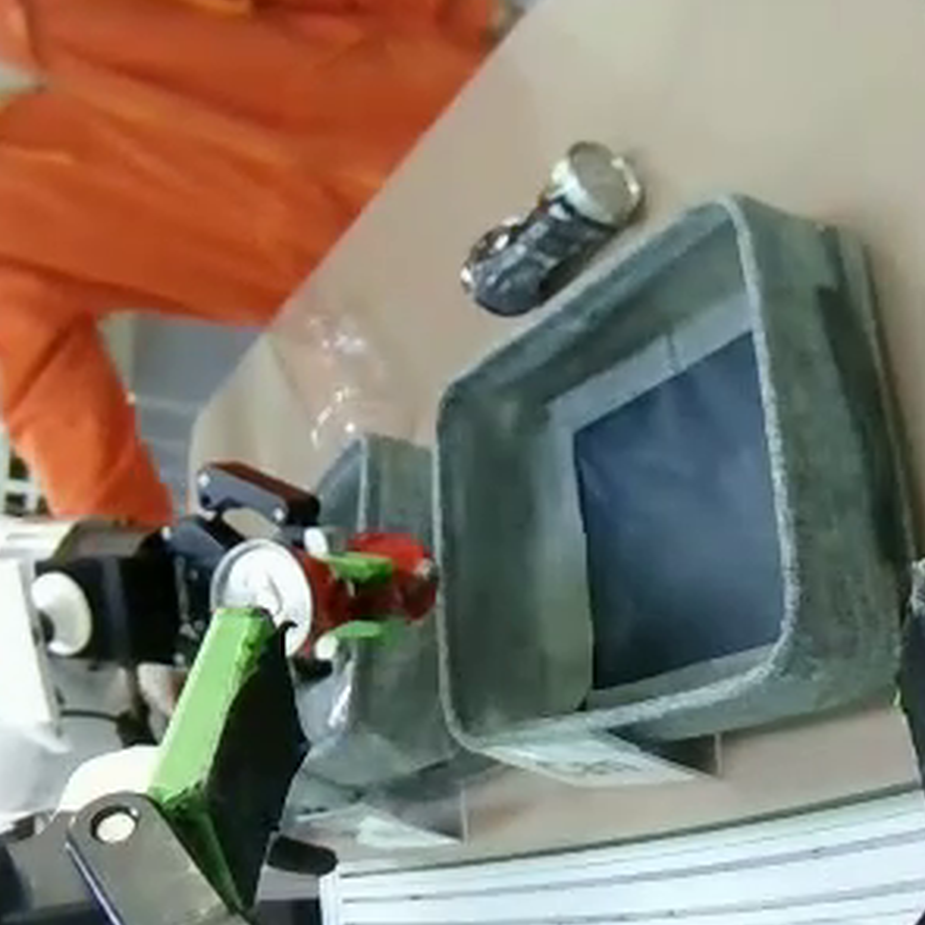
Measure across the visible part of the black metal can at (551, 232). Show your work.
True size ≈ 13.5 cm
Opposite edges: (480, 304), (624, 160)
Size in the image = √((624 − 480)² + (304 − 160)²) = 204 px
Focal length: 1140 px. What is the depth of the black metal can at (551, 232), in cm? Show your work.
Distance = focal length × true size / size in the image = 1140 × 13.5 / 204 = 75.4 cm
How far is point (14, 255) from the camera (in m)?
1.07
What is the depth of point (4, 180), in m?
1.03
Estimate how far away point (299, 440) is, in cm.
113.2
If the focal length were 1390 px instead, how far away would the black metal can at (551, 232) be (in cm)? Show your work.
Distance = focal length × true size / size in the image = 1390 × 13.5 / 204 = 92.0 cm
